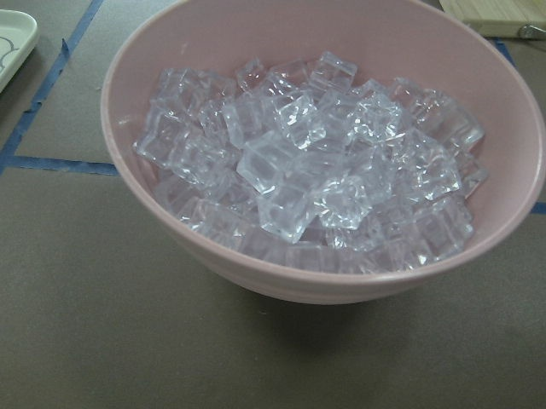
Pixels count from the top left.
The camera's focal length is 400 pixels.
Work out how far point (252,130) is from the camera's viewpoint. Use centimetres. 21.4 cm
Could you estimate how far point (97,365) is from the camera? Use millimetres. 201 mm
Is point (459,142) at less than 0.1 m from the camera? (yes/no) no
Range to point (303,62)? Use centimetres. 26.4 cm
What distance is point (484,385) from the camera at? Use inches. 8.1 in
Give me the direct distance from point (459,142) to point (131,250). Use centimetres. 19.7 cm
